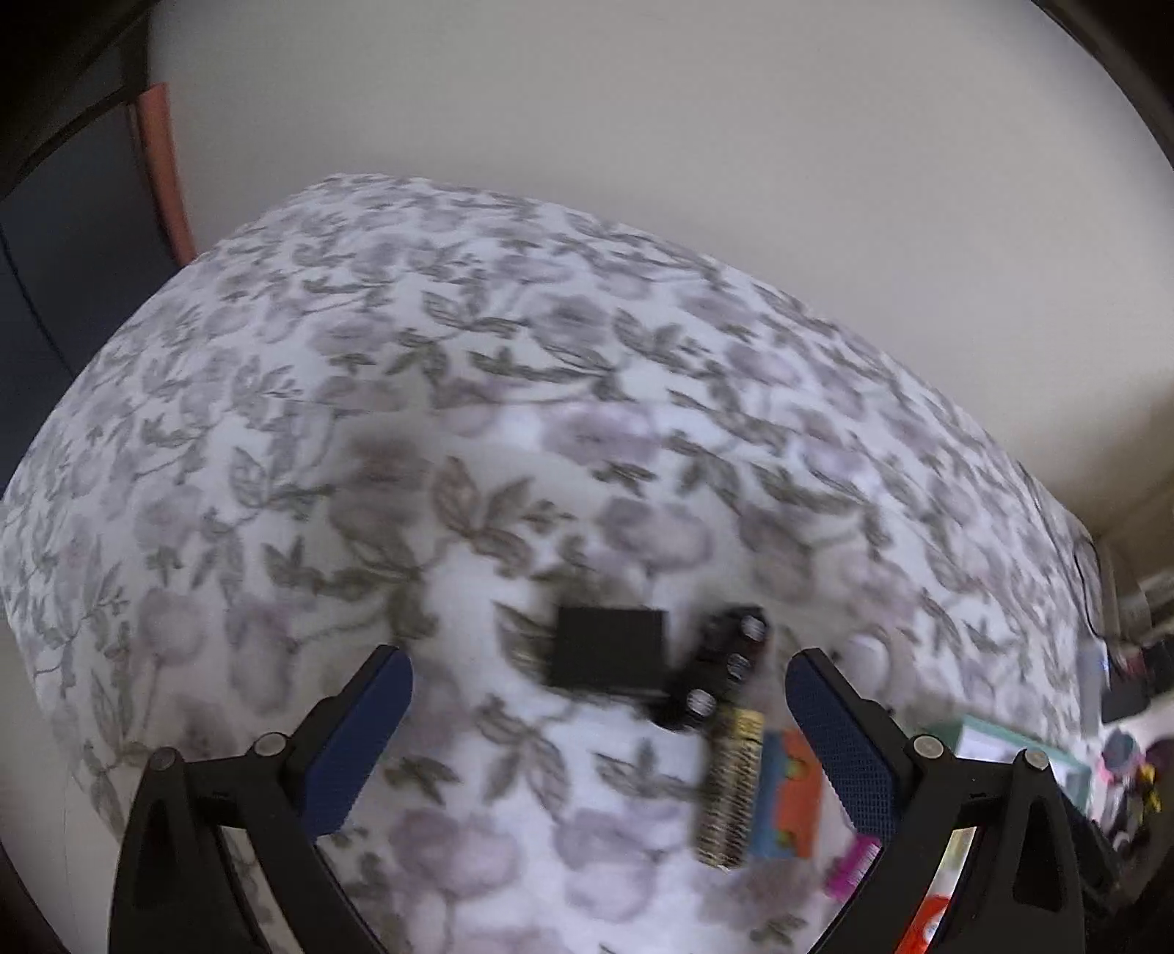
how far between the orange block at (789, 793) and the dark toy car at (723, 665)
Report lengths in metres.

About 0.077 meters apart.

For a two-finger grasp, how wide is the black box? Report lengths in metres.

0.050 meters, roughly.

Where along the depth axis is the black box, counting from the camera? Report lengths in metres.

About 0.185 meters from the camera.

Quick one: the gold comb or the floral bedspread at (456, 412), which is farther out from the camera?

The floral bedspread.

